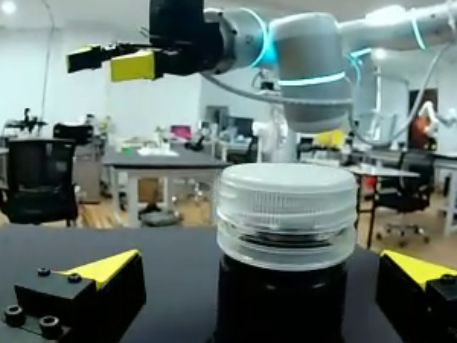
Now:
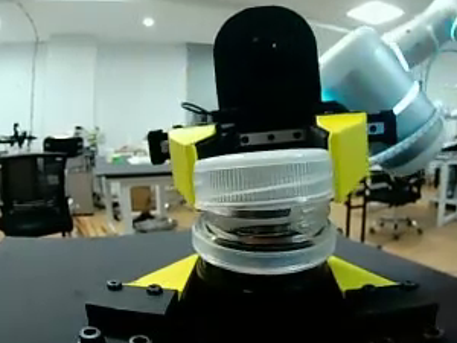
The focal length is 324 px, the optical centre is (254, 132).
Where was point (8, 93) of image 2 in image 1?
[21, 78]
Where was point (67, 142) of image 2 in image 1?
[77, 129]
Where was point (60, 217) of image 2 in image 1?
[65, 204]
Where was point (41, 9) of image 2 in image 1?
out of view
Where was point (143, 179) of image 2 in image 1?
[152, 170]
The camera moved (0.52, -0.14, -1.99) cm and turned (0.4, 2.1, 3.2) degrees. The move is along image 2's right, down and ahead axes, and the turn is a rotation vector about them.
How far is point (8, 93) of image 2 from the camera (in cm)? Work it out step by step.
Same point in image 1: (21, 78)
Lens distortion: too large to triangulate
Estimated depth ≈ 250.6 cm
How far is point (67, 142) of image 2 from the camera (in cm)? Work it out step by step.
Same point in image 1: (77, 129)
Lens distortion: too large to triangulate
Estimated depth ≈ 167.2 cm
